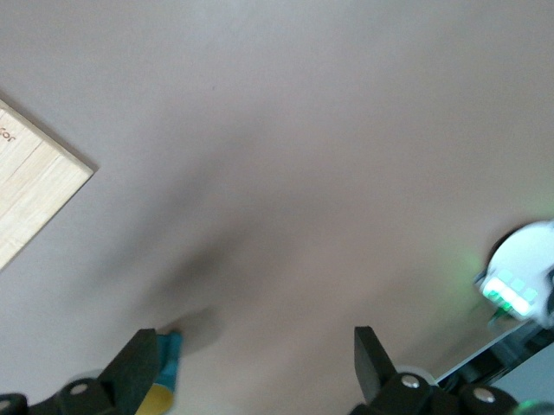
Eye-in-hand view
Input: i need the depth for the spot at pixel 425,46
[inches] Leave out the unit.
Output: 16.8
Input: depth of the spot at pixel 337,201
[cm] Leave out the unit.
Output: 50.7
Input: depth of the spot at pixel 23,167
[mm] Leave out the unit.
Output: 401
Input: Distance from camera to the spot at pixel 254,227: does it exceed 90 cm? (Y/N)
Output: N
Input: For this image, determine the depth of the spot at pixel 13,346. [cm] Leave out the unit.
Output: 52.8
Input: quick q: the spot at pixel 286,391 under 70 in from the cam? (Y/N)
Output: Y
